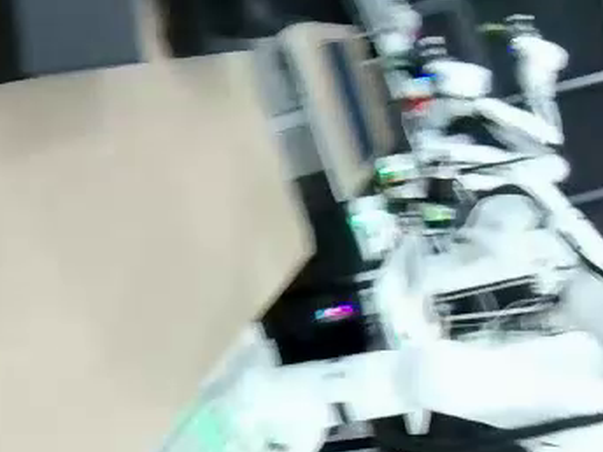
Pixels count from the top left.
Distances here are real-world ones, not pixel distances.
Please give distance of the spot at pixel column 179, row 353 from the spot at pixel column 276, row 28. 0.517 m.
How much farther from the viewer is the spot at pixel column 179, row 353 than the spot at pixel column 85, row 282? 0.119 m.
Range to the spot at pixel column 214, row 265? 0.819 m.
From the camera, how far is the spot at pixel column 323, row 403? 1.014 m.
